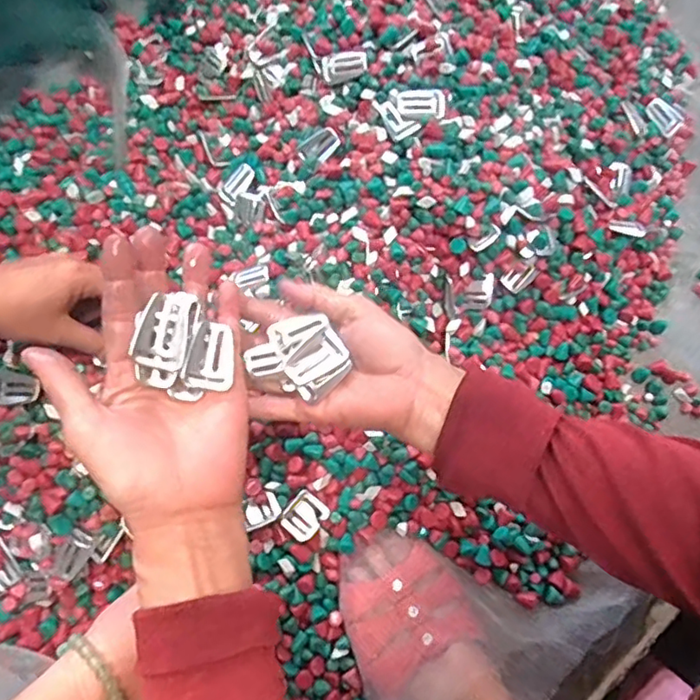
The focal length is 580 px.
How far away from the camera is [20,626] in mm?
460

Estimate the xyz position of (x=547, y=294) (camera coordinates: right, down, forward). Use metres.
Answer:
(0.181, -0.050, 0.527)

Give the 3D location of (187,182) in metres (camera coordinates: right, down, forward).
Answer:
(-0.161, -0.166, 0.572)

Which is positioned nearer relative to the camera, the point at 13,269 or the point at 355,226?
the point at 13,269

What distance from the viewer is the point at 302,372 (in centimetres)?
36.4

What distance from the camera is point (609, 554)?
0.313 metres

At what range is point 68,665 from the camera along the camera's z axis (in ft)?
1.085

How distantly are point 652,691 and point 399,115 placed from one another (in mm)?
556

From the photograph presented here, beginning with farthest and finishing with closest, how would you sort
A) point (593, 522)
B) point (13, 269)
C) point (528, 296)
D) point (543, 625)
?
point (528, 296)
point (543, 625)
point (13, 269)
point (593, 522)

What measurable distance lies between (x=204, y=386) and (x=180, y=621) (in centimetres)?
11.5

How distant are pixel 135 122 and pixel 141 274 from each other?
0.327 metres

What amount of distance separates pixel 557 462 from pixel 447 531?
7.50 inches

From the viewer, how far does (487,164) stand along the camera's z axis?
501 millimetres

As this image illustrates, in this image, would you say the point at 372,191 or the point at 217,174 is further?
the point at 217,174

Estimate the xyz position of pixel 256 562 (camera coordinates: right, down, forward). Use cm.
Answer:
(-7.7, 17.4, 47.3)

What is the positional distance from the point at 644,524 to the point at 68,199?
1.746 feet

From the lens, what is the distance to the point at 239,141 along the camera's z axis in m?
0.563

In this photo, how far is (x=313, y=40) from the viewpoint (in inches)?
20.54

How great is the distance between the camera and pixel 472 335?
0.520 meters

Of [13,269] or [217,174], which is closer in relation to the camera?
[13,269]

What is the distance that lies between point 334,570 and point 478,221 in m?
0.321

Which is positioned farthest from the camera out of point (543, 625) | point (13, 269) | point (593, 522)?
point (543, 625)

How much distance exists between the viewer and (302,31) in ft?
1.755
